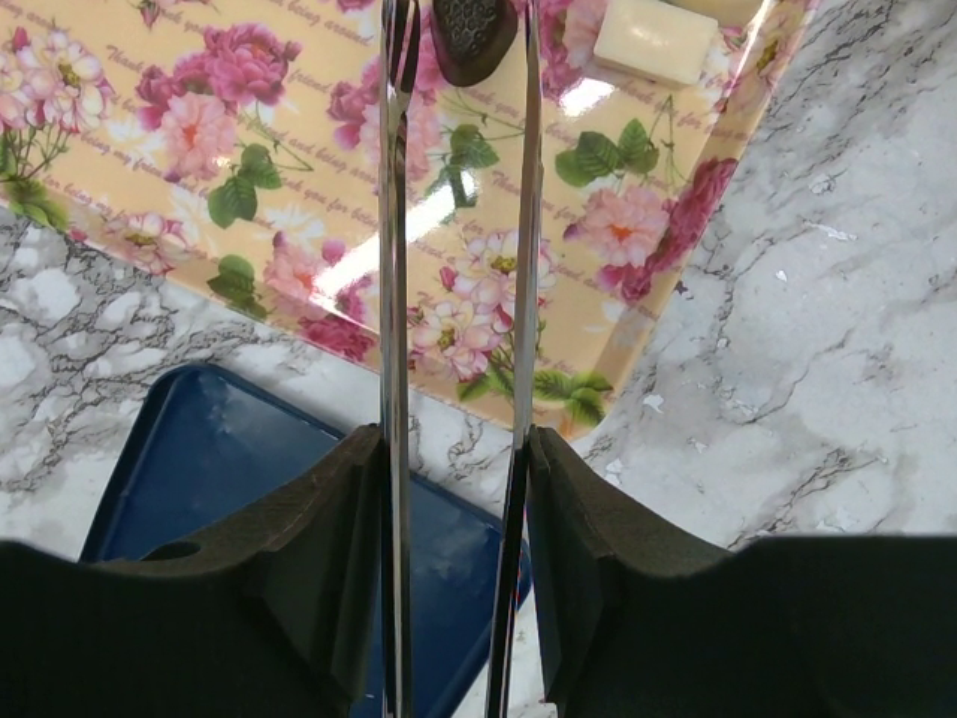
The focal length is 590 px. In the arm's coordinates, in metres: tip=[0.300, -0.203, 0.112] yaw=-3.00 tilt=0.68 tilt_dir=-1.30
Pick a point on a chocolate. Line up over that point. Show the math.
Chocolate: pixel (473, 30)
Going straight down, the gripper lands at: (490, 367)
Gap right in the picture ≈ -0.003 m
Gap up in the picture ≈ 0.119 m
Picture right, in the arm's axes = (cos(yaw), sin(yaw)) = (cos(-3.00), sin(-3.00)) = (-0.990, -0.141)
Picture up, in the arm's axes = (-sin(yaw), cos(yaw)) = (0.141, -0.990)
Move = gap right * picture right + gap up * picture up = -0.003 * (-0.990, -0.141) + 0.119 * (0.141, -0.990) = (0.020, -0.117) m
Target = tip + move = (0.300, -0.203) + (0.020, -0.117) = (0.320, -0.320) m
Length of the move = sqrt(0.020^2 + (-0.117)^2) = 0.119 m
Lined up already (within 0.02 m)? 0.119 >= 0.02, so no
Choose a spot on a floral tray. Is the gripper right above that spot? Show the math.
Floral tray: pixel (195, 138)
Going straight down, the gripper lands at: (490, 367)
Gap right in the picture ≈ -0.116 m
Gap up in the picture ≈ 0.090 m
Picture right, in the arm's axes = (cos(yaw), sin(yaw)) = (cos(-3.00), sin(-3.00)) = (-0.990, -0.141)
Picture up, in the arm's axes = (-sin(yaw), cos(yaw)) = (0.141, -0.990)
Move = gap right * picture right + gap up * picture up = -0.116 * (-0.990, -0.141) + 0.090 * (0.141, -0.990) = (0.128, -0.073) m
Target = tip + move = (0.300, -0.203) + (0.128, -0.073) = (0.428, -0.276) m
Length of the move = sqrt(0.128^2 + (-0.073)^2) = 0.147 m
Lined up (within 0.02 m)? 0.147 >= 0.02, so no
